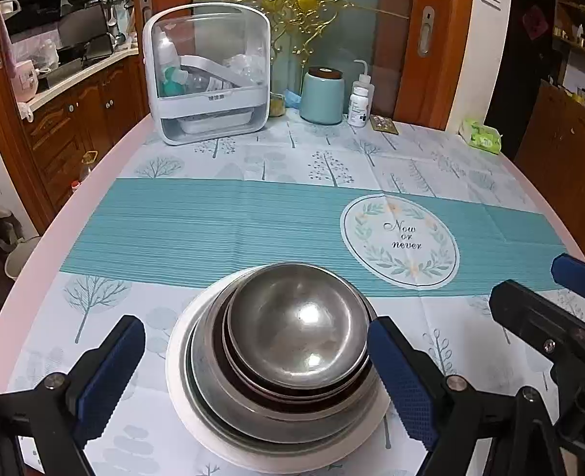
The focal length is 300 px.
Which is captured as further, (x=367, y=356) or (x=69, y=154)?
(x=69, y=154)

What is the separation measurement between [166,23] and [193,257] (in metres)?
0.457

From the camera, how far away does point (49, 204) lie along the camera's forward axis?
1.049 metres

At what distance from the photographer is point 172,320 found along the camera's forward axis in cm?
30.0

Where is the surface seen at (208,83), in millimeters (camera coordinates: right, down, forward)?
(-155, -302, 509)

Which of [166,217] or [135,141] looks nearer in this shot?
[166,217]

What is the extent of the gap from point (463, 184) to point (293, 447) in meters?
0.625

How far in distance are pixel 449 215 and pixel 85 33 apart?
2456 millimetres

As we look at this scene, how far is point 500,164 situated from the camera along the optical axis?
738 millimetres

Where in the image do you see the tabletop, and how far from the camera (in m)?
[206,220], 0.423 m

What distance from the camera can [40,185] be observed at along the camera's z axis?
97.5cm

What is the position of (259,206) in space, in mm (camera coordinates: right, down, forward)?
(-51, -48, 458)

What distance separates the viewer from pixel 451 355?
0.303m

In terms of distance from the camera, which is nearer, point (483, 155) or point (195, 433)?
point (195, 433)

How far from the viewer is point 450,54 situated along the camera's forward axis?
2.186 feet

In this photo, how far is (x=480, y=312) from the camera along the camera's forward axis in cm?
35.0

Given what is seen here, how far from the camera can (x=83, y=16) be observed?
129.7 cm

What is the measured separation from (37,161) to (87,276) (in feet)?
3.770
